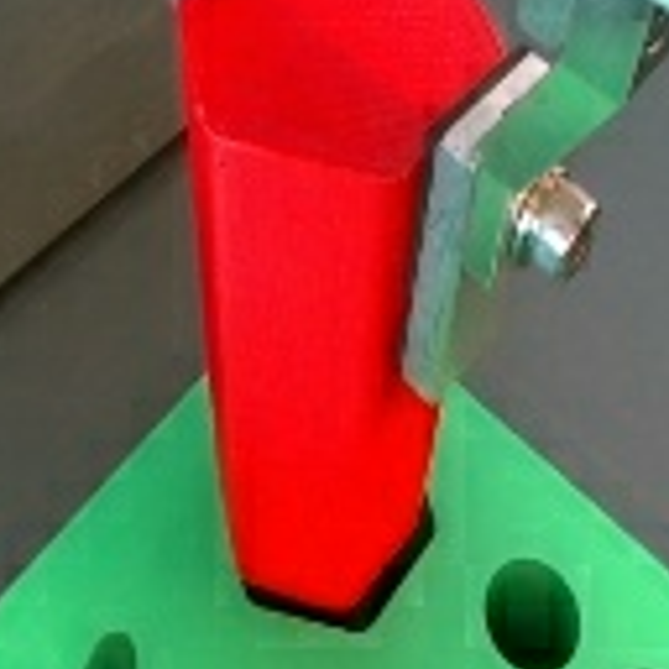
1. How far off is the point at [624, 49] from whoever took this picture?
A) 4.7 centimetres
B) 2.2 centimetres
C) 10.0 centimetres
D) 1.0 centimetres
C) 10.0 centimetres
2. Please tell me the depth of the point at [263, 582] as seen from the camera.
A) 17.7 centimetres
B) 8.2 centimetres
A) 17.7 centimetres
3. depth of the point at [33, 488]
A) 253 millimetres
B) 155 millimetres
A) 253 millimetres
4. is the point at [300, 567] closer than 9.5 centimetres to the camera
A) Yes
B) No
B) No
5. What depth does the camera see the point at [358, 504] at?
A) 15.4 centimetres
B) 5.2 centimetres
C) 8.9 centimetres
A) 15.4 centimetres
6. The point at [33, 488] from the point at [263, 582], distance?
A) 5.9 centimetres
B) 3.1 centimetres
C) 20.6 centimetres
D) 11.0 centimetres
D) 11.0 centimetres
